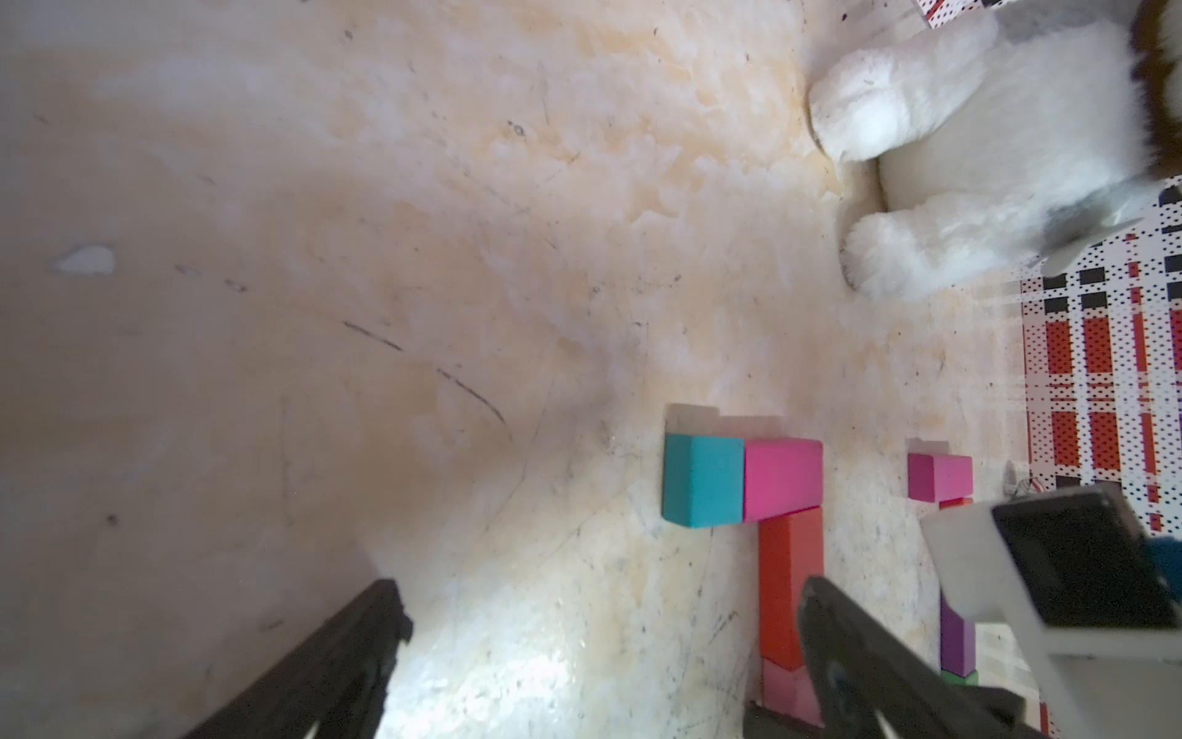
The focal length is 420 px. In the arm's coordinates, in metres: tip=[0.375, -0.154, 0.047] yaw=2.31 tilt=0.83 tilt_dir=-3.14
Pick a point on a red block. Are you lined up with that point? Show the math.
Red block: pixel (790, 576)
Where the gripper would land if lowered straight down: (527, 559)
Offset right in the image ≈ 0.117 m
Offset up in the image ≈ -0.025 m
Image right, in the arm's axes = (cos(yaw), sin(yaw)) = (cos(2.31), sin(2.31)) = (-0.674, 0.739)
Image up, in the arm's axes = (-sin(yaw), cos(yaw)) = (-0.739, -0.674)
Move = offset right × image right + offset up × image up = 0.117 × (-0.674, 0.739) + (-0.025) × (-0.739, -0.674) = (-0.060, 0.103) m
New position = tip + move = (0.375, -0.154) + (-0.060, 0.103) = (0.315, -0.051) m
Length of the move = √((-0.060)² + 0.103²) = 0.119 m
Lined up (within 0.02 m)? 0.119 ≥ 0.02, so no
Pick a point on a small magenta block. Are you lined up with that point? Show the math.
Small magenta block: pixel (940, 476)
Where the gripper would land if lowered straight down: (527, 559)
Offset right in the image ≈ 0.305 m
Offset up in the image ≈ -0.001 m
Image right, in the arm's axes = (cos(yaw), sin(yaw)) = (cos(2.31), sin(2.31)) = (-0.674, 0.739)
Image up, in the arm's axes = (-sin(yaw), cos(yaw)) = (-0.739, -0.674)
Move = offset right × image right + offset up × image up = 0.305 × (-0.674, 0.739) + (-0.001) × (-0.739, -0.674) = (-0.205, 0.226) m
New position = tip + move = (0.375, -0.154) + (-0.205, 0.226) = (0.170, 0.072) m
Length of the move = √((-0.205)² + 0.226²) = 0.305 m
Lined up (within 0.02 m)? 0.305 ≥ 0.02, so no
